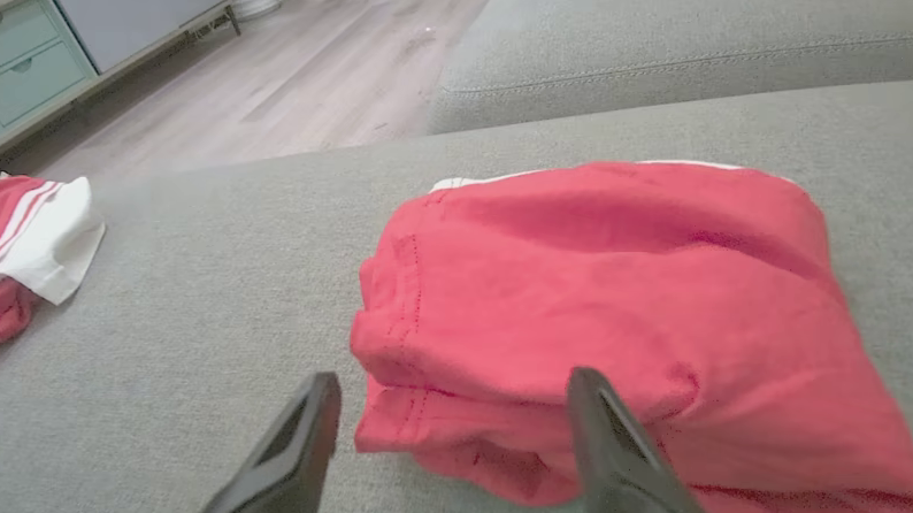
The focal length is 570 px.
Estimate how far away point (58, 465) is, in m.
0.257
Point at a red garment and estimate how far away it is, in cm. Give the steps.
Pixel: (642, 272)
Opposite edges: (363, 293), (877, 375)
Size in the image = √((877 − 363)² + (375 − 293)²) = 520 px
Real size ≈ 16.0 cm
Depth = focal length × real size ÷ size in the image = 570 × 16.0 ÷ 520 = 17.5 cm
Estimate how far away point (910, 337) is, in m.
0.187
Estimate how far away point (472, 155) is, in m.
0.372
